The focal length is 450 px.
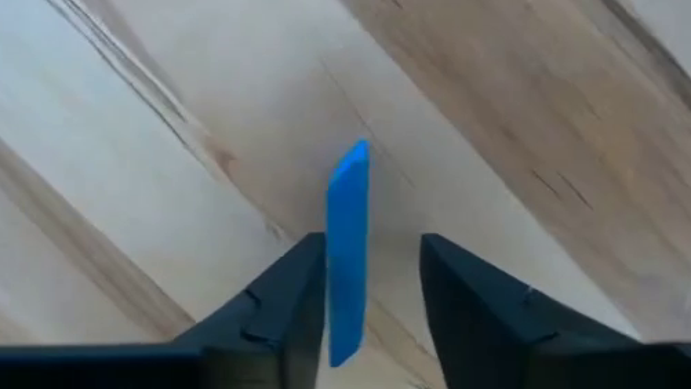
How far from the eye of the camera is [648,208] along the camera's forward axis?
0.103 m

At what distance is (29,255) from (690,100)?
16.9cm

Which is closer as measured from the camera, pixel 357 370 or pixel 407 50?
pixel 407 50

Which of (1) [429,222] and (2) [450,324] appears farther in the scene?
(1) [429,222]

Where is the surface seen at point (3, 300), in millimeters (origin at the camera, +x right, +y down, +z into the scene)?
(-101, 31, 130)

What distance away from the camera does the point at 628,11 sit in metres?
0.091

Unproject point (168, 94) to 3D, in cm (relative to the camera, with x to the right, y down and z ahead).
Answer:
(-4.3, -2.4, 10.6)

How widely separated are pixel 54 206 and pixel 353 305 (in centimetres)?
8.4

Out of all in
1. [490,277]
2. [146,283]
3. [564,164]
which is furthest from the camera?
[146,283]

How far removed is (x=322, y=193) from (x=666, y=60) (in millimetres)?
80

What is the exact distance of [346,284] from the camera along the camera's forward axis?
0.111 metres

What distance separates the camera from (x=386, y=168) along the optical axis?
10.6 centimetres

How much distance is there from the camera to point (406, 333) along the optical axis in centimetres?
12.0

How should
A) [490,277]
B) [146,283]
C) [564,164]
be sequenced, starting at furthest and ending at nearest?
[146,283] > [564,164] > [490,277]

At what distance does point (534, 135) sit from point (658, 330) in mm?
59

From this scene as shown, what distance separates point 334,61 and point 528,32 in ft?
0.138

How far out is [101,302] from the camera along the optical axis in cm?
12.7

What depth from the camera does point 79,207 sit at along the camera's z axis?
118 mm

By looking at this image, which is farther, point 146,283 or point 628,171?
point 146,283

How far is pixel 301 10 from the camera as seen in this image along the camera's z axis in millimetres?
97

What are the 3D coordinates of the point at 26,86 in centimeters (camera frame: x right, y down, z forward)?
(-8.0, -2.7, 10.9)

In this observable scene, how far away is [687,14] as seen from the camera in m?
0.090

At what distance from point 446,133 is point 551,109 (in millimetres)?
23
